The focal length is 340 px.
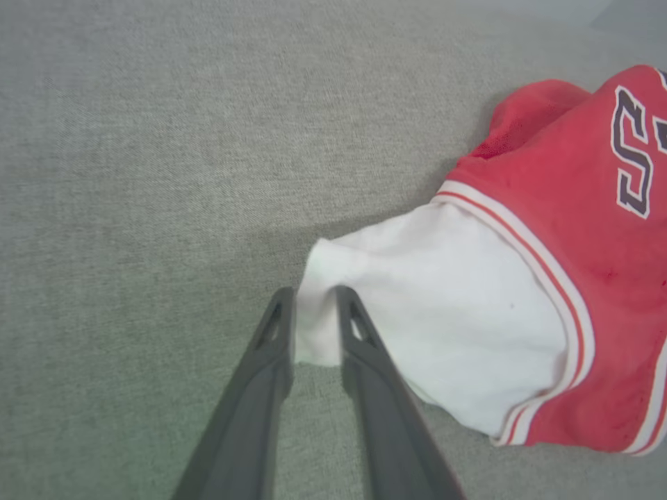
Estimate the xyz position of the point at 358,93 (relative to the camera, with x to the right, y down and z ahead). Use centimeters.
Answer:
(1.5, -9.6, 20.8)

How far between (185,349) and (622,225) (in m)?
0.215

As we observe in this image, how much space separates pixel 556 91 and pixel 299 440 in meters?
0.259

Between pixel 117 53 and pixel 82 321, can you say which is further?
pixel 117 53

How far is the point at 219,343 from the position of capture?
143 mm

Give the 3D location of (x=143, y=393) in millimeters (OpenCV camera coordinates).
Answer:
(-74, 56, 129)

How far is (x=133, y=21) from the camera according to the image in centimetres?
18.0

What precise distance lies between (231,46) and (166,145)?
7.8cm

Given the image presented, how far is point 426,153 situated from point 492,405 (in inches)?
5.42

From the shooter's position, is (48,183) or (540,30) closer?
(48,183)

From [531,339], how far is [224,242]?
13.9 centimetres

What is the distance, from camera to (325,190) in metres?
0.178

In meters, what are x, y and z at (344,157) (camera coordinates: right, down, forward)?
(0.006, -0.051, 0.188)

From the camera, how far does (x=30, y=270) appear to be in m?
0.130

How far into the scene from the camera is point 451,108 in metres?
0.227

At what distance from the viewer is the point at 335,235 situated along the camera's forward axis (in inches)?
6.75

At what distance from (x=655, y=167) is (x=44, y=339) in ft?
0.975

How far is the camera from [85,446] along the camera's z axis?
0.119 m

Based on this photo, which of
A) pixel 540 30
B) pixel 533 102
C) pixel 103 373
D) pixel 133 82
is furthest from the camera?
pixel 540 30

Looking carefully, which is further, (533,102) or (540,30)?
(540,30)

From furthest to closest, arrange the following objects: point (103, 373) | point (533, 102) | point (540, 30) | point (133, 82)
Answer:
point (540, 30), point (533, 102), point (133, 82), point (103, 373)

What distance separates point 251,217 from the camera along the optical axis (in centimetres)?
16.3

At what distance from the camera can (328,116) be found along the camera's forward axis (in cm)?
19.5
